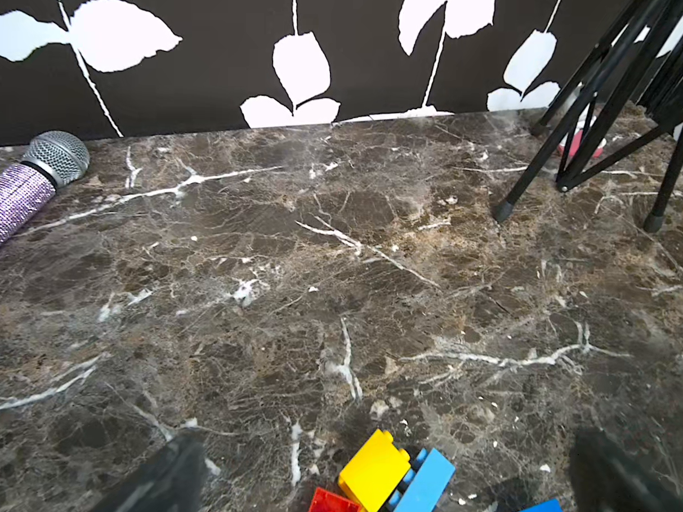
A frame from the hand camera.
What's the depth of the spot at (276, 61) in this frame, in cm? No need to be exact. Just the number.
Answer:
50
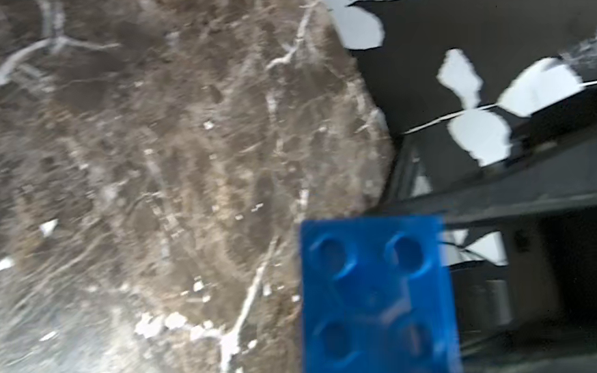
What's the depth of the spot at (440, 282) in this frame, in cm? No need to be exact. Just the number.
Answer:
11
